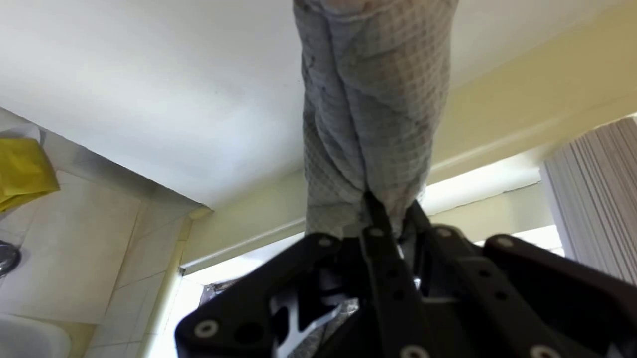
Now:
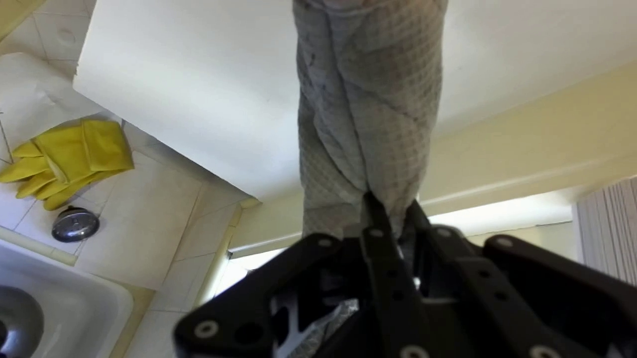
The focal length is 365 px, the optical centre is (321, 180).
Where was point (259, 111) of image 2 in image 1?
[206, 105]
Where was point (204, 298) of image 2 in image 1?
[156, 323]
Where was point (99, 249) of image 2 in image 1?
[23, 286]
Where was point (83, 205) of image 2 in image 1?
[0, 236]
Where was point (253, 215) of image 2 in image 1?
[204, 225]
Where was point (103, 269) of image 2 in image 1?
[29, 308]
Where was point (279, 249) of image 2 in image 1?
[239, 256]
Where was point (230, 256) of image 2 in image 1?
[182, 273]
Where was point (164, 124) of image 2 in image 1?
[95, 129]
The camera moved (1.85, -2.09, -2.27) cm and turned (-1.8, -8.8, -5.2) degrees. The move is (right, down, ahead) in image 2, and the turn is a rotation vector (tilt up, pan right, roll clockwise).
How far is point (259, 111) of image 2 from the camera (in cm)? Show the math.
Match in image 1: (206, 105)
Lens distortion: small
Corrected for the turn = (206, 105) rotated by (1.8, 8.8, 5.2) degrees = (272, 88)
Parallax in y = 88 − 111 = -23 px
Pixels from centre = 88 − 180 = -92 px
Depth = (focal length × move down − pixels from centre × move ahead) ÷ parallax = (365 × (-2.09) − (-92) × (-2.27)) ÷ (-23) = (-762.85 − 208.84) ÷ (-23) = -971.69 ÷ (-23) = 42.2 cm
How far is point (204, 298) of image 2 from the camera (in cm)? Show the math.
Match in image 1: (156, 323)
Lens distortion: small
Corrected for the turn = (156, 323) rotated by (1.8, 8.8, 5.2) degrees = (210, 290)
Parallax in y = 290 − 298 = -8 px, too small to triangulate
Estimated depth ≈ 63.4 cm
